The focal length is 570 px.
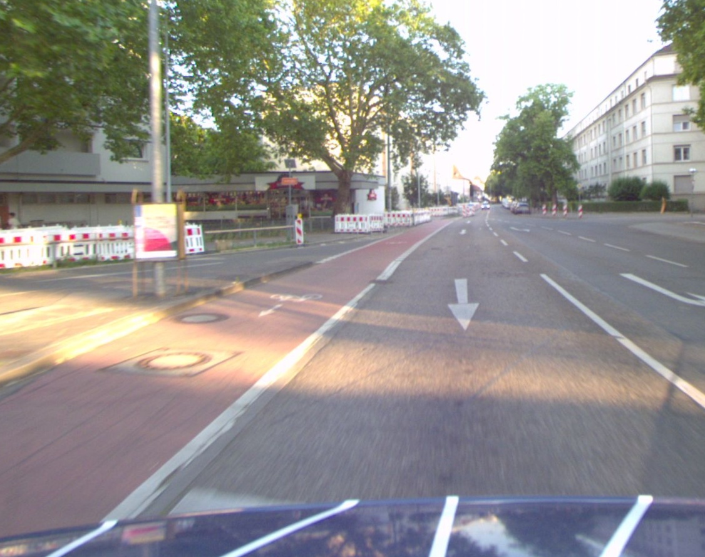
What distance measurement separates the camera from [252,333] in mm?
8244

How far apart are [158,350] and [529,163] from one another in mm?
68257

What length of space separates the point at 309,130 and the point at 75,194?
18228 mm

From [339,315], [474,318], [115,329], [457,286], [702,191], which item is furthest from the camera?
[702,191]

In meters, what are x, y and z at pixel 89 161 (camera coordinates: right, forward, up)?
(-16.17, 39.41, 7.70)

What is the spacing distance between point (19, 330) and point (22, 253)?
49.4ft

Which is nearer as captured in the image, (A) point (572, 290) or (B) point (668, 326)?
(B) point (668, 326)

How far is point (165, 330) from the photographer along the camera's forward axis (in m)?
8.52

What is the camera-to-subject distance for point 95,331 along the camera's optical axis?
805cm

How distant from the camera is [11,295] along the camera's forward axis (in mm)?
13986

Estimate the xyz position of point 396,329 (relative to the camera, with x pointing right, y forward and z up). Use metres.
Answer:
(0.71, 8.17, -0.69)

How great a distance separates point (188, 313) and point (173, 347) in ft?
5.92

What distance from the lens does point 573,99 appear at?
69.6 meters

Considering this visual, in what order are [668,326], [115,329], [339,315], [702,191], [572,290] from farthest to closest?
1. [702,191]
2. [572,290]
3. [339,315]
4. [115,329]
5. [668,326]

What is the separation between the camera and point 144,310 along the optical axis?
9.59m

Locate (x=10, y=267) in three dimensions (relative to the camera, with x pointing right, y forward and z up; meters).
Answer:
(-9.34, 18.24, 0.46)

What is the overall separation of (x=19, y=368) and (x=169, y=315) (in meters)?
2.69

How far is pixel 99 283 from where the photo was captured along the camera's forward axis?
15347 millimetres

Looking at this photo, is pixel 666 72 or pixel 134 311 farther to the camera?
pixel 666 72

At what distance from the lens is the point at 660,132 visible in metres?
51.0

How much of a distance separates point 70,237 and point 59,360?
13629 millimetres

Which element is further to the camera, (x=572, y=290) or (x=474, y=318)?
(x=572, y=290)

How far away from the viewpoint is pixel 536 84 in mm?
70801
